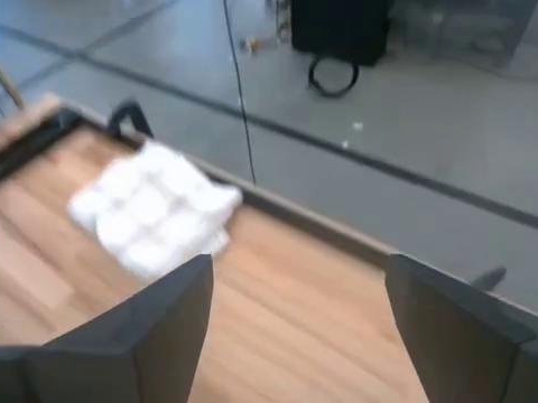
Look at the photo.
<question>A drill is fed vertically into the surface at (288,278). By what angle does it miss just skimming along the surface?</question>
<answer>90°</answer>
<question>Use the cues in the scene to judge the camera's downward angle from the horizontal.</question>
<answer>50°</answer>
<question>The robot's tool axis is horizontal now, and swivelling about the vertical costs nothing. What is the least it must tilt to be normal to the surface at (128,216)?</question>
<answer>79°</answer>
